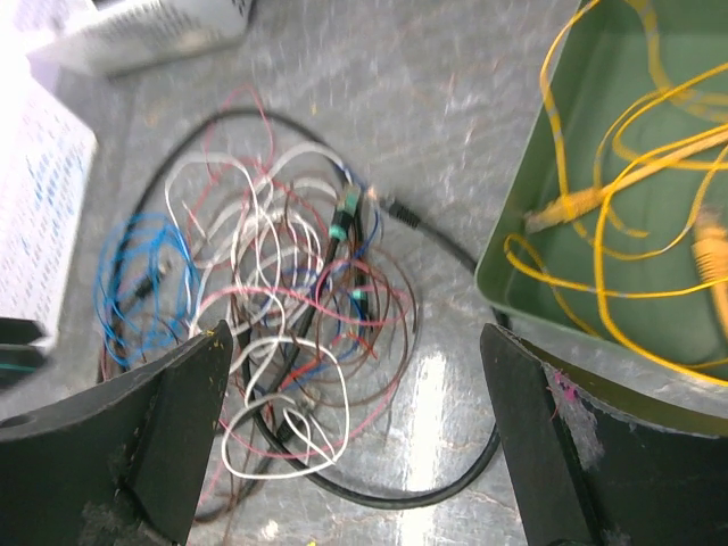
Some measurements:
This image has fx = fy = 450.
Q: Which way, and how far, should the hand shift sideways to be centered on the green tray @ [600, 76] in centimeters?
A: Right: 15 cm.
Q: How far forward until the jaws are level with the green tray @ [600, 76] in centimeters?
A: 19 cm.
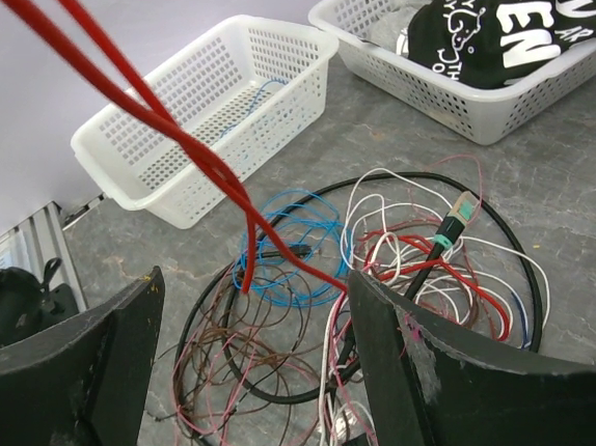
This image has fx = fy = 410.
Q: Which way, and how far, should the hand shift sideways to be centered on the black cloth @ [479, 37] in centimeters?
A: Right: 23 cm.
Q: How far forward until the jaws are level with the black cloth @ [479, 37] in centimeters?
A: 33 cm.
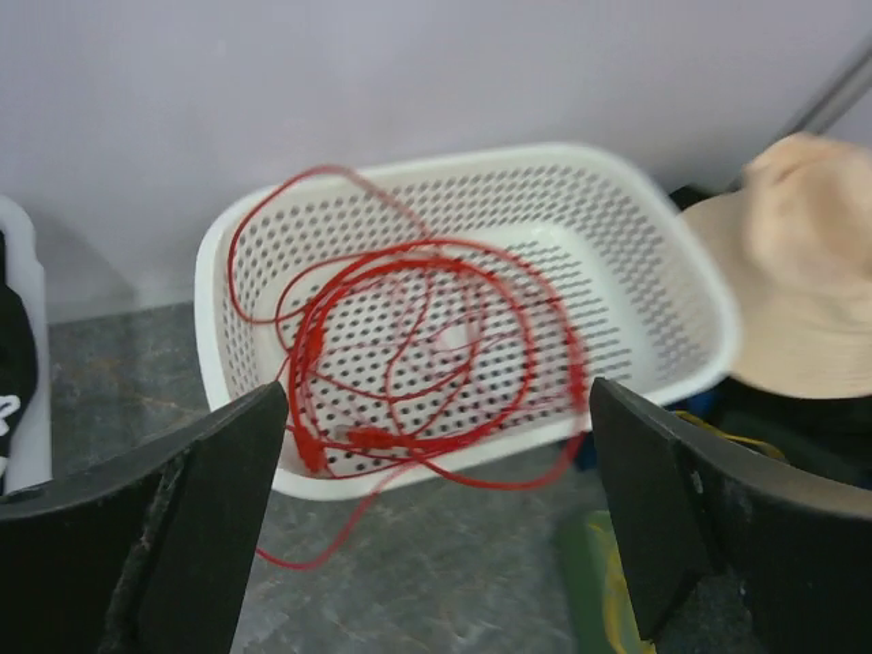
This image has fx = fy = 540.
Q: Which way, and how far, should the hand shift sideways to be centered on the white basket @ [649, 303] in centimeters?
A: Right: 17 cm.
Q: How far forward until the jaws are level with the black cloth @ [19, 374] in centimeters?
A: 7 cm.
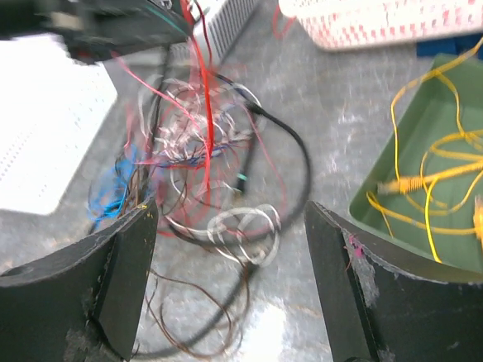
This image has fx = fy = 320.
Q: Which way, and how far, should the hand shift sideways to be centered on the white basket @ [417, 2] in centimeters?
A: Right: 20 cm.
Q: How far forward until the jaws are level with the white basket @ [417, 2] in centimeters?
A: 27 cm.
